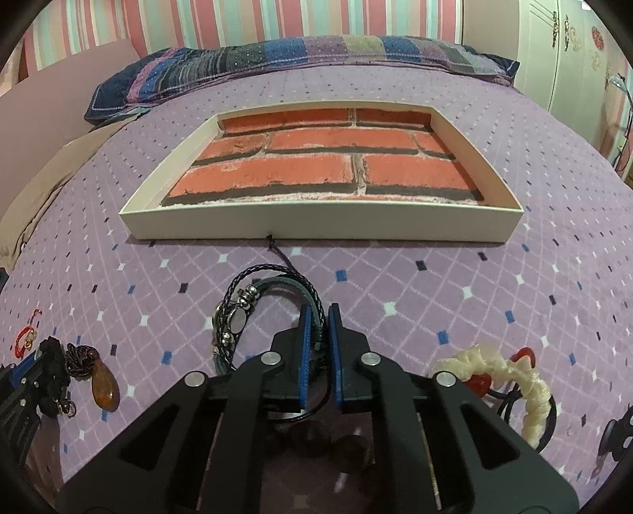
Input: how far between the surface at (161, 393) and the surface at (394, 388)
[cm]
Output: about 12.8 cm
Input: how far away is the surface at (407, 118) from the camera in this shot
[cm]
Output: about 30.5 cm
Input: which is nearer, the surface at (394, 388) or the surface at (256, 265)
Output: the surface at (394, 388)
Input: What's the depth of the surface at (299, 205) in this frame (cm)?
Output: about 15.1 cm
